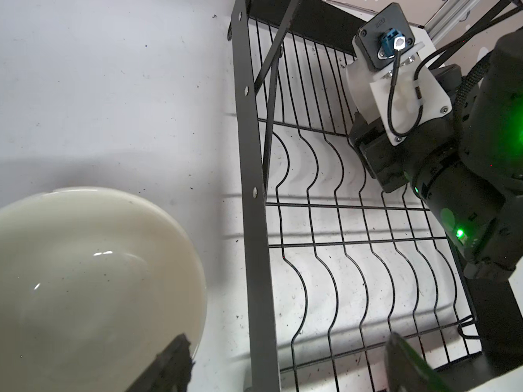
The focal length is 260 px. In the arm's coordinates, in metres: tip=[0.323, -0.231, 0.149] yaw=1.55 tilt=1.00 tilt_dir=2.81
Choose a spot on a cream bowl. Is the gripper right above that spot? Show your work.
Cream bowl: pixel (48, 291)
Going straight down, the gripper lands at: (208, 342)
Error right in the image ~ -0.103 m
Error up in the image ~ 0.028 m
Image right, in the arm's axes = (cos(yaw), sin(yaw)) = (cos(1.55), sin(1.55)) = (0.021, 1.000)
Image up, in the arm's axes = (-sin(yaw), cos(yaw)) = (-1.000, 0.021)
Move = error right * image right + error up * image up = -0.103 * (0.021, 1.000) + 0.028 * (-1.000, 0.021) = (-0.030, -0.102) m
New position = tip + move = (0.323, -0.231) + (-0.030, -0.102) = (0.293, -0.333) m
Distance to move = sqrt((-0.030)**2 + (-0.102)**2) = 0.106 m
Lined up (within 0.02 m)? 0.106 >= 0.02, so no
